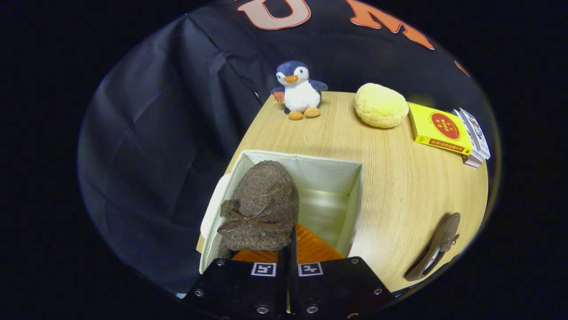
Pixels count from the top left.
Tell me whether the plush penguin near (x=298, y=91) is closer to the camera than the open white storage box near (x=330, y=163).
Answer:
no
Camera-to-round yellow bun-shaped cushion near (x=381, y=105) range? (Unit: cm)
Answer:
The round yellow bun-shaped cushion near (x=381, y=105) appears at a camera distance of 29.5 cm.
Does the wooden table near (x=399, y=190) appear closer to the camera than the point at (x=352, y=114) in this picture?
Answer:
yes
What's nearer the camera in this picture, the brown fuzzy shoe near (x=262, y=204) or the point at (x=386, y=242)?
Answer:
Depth-wise, of the brown fuzzy shoe near (x=262, y=204) and the point at (x=386, y=242), the nearer is the brown fuzzy shoe near (x=262, y=204).
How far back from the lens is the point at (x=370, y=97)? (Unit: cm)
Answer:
The range from the camera to the point at (x=370, y=97) is 31.3 cm.
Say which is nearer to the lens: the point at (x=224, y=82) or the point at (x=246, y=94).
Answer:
For the point at (x=224, y=82) versus the point at (x=246, y=94), closer to the camera is the point at (x=224, y=82).
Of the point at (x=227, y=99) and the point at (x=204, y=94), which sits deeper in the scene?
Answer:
Measured from the camera, the farther of the point at (x=227, y=99) and the point at (x=204, y=94) is the point at (x=227, y=99).
